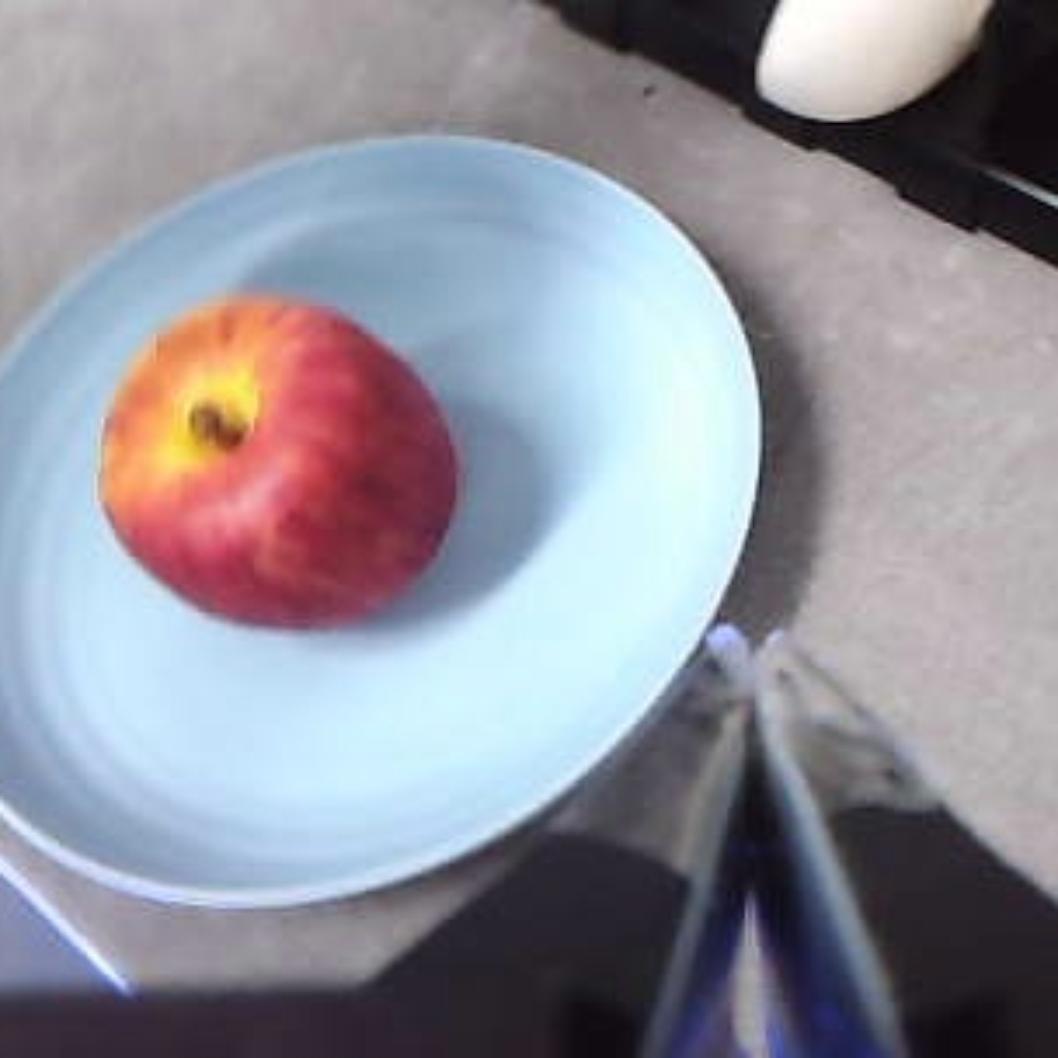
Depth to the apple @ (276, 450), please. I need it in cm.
32.4

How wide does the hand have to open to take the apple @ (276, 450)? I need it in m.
0.075

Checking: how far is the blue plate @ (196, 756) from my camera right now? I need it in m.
0.357

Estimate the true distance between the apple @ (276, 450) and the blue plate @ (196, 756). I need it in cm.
8.3

